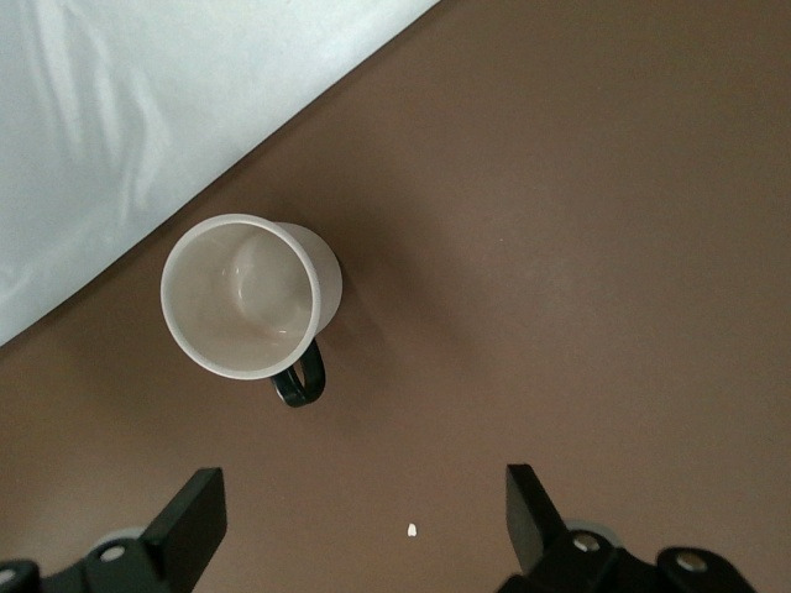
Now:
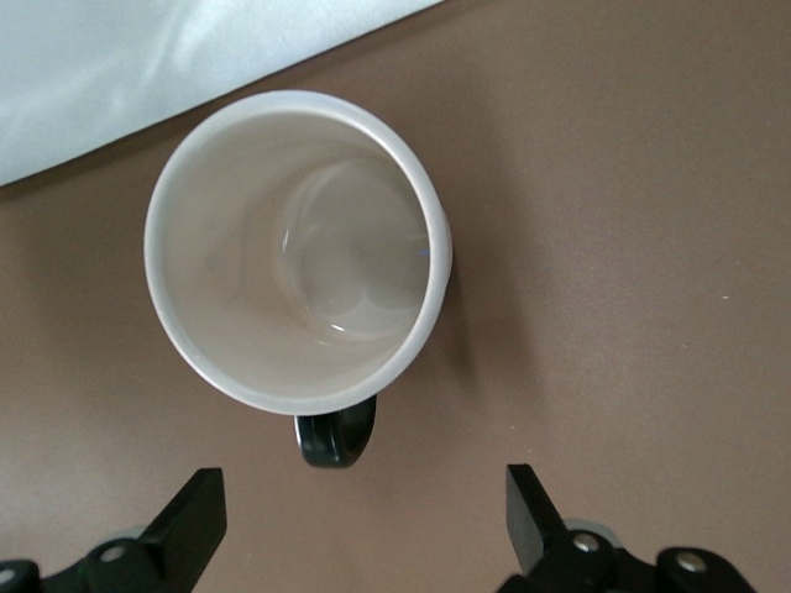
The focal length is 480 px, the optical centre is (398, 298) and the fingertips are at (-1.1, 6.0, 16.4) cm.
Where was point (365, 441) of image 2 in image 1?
[322, 387]
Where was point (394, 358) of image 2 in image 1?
[310, 330]
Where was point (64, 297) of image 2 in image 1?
[107, 372]
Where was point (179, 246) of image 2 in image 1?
[182, 311]
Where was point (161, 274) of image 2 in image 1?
[178, 328]
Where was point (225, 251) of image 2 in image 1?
[206, 307]
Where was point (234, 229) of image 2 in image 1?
[207, 293]
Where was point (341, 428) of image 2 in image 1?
[305, 384]
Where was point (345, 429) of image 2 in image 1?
[308, 385]
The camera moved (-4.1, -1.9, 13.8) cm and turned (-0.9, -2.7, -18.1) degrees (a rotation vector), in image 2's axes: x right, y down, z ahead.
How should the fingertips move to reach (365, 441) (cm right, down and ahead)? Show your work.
Match in image 1: (322, 387)
Lens distortion: small
Corrected for the turn = (322, 387) rotated by (0.9, 2.7, 18.1) degrees = (322, 355)
Disparity in y = 355 - 441 = -86 px
Pixels from centre = 355 - 298 = 57 px
Depth = (focal length * move down - pixels from centre * move ahead) / disparity = (480 * (-1.9) - 57 * 13.8) / (-86) = (-912 - 786.6) / (-86) = -1698.6 / (-86) = 19.8 cm
Right of the camera = (x - centre x) * depth / focal length = (365 - 398) * 19.8 / 480 = -1.4 cm
Down from the camera = (y - centre y) * depth / focal length = (441 - 298) * 19.8 / 480 = 5.9 cm
From the fingertips = (right, down, depth) - fingertips = (-1.4, 5.9, 19.8) - (-1.1, 6.0, 16.4) = (-0.3, -0.1, 3.4) cm
If I closed now, would that point be between the fingertips? no
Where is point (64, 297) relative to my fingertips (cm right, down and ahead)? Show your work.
Match in image 1: (107, 372)
Lens distortion: small
Corrected for the turn = (107, 372) rotated by (0.9, 2.7, 18.1) degrees = (130, 275)
Disparity in x = 130 - 64 = 66 px
Pixels from centre = 130 - 398 = -268 px
Depth = (focal length * move right - pixels from centre * move ahead) / disparity = (480 * (-4.1) - (-268) * 13.8) / 66 = (-1968 - (-3698.4)) / 66 = 1730.4 / 66 = 26.2 cm
Right of the camera: about -18.4 cm
Down from the camera: about -0.1 cm
From the fingertips = (right, down, depth) - fingertips = (-18.4, -0.1, 26.2) - (-1.1, 6.0, 16.4) = (-17.3, -6.1, 9.8) cm
If I closed now, would that point be between the fingertips? no
